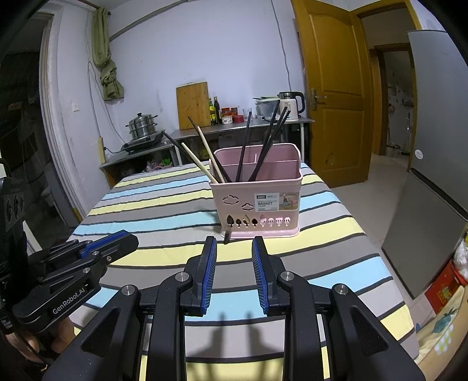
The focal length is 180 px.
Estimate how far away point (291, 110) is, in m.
1.209
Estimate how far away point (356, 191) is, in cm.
157.0
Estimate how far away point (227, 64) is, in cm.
137.6
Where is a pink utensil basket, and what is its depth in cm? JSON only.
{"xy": [263, 207], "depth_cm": 28.4}
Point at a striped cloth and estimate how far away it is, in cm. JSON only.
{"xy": [168, 208], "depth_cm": 44.7}
